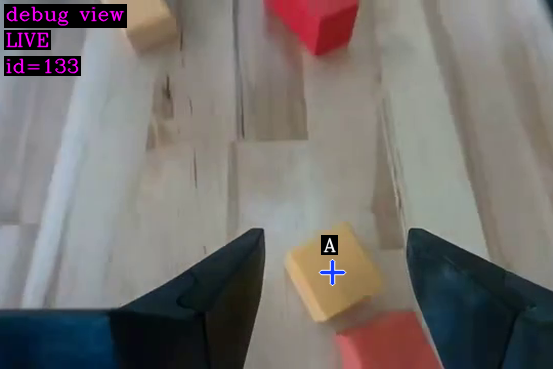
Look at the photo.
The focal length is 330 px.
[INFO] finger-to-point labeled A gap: 3.0 cm
